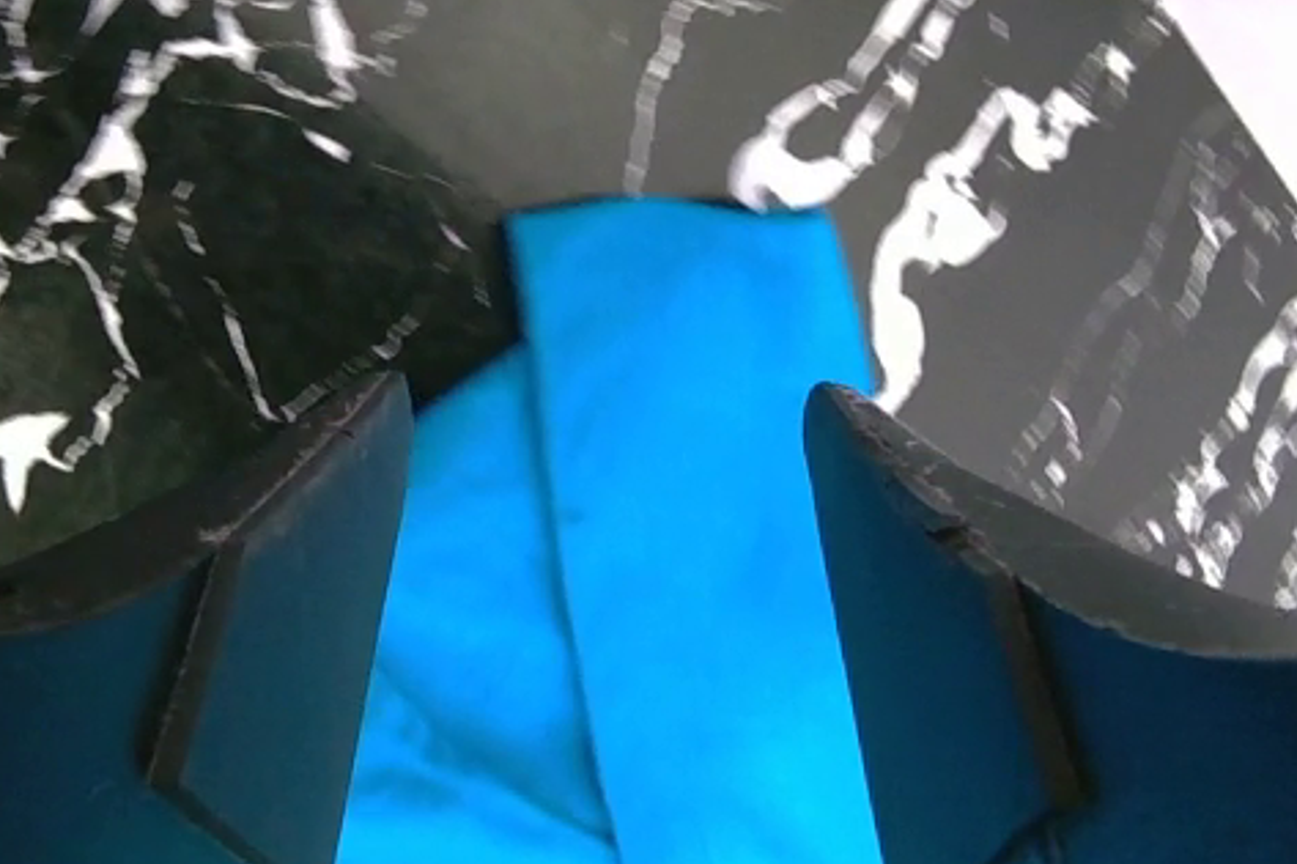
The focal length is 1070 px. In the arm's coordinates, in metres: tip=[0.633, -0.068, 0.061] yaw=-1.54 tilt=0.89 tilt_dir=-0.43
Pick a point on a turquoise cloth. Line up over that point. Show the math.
Turquoise cloth: at (607, 736)
Going straight down, the gripper lands at: (504, 372)
Offset right in the picture ≈ 0.020 m
Offset up in the picture ≈ -0.068 m
Picture right, in the arm's axes = (cos(yaw), sin(yaw)) = (cos(-1.54), sin(-1.54)) = (0.031, -1.000)
Picture up, in the arm's axes = (-sin(yaw), cos(yaw)) = (1.000, 0.031)
Move = offset right × picture right + offset up × picture up = 0.020 × (0.031, -1.000) + (-0.068) × (1.000, 0.031) = (-0.067, -0.022) m
Target = tip + move = (0.633, -0.068) + (-0.067, -0.022) = (0.566, -0.090) m
Distance to move = √((-0.067)² + (-0.022)²) = 0.071 m
Lined up to begin with (within 0.02 m)? 0.071 ≥ 0.02, so no
